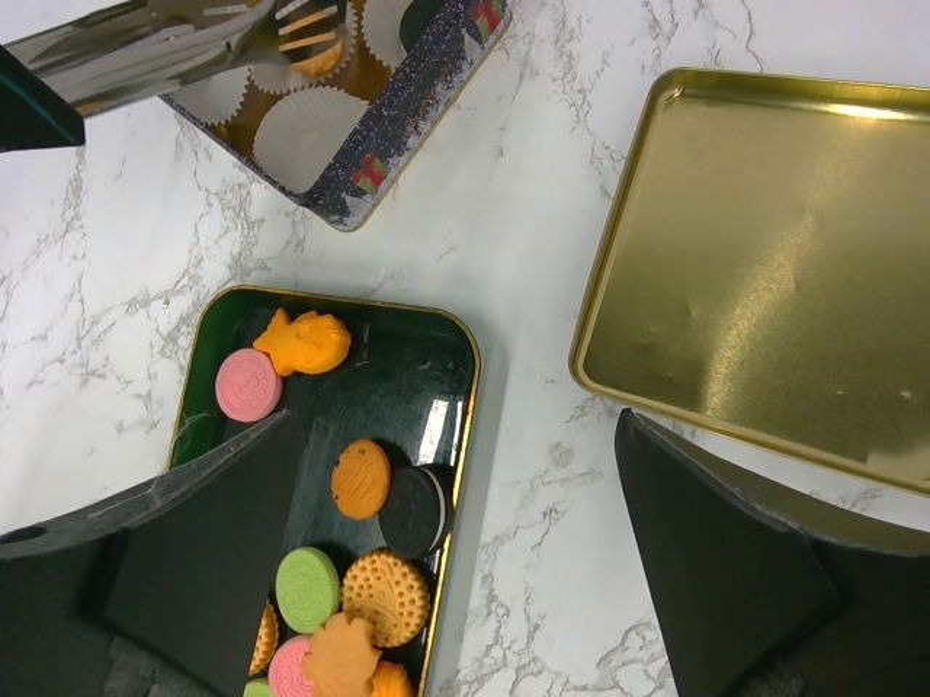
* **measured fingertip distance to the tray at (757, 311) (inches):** 7.5
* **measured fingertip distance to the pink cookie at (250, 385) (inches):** 9.0
